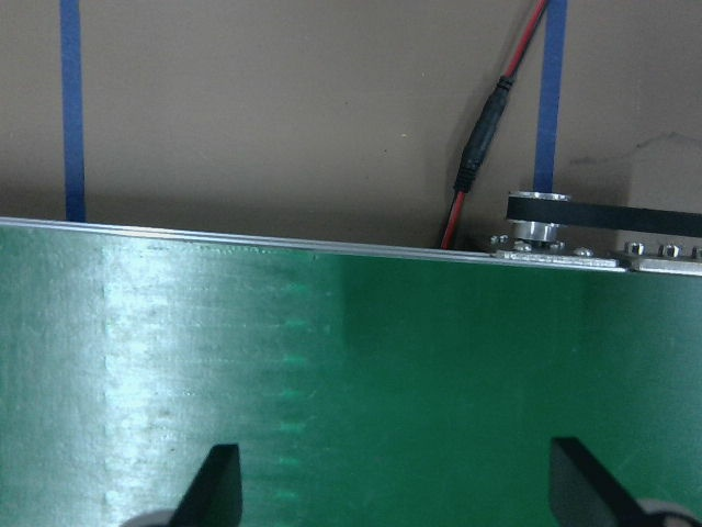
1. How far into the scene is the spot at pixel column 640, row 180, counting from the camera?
26.4 cm.
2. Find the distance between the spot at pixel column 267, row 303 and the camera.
20.6 cm.
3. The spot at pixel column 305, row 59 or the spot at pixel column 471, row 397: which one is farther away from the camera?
The spot at pixel column 305, row 59.
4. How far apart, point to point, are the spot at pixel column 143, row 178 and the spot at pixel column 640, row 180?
25.8 cm.
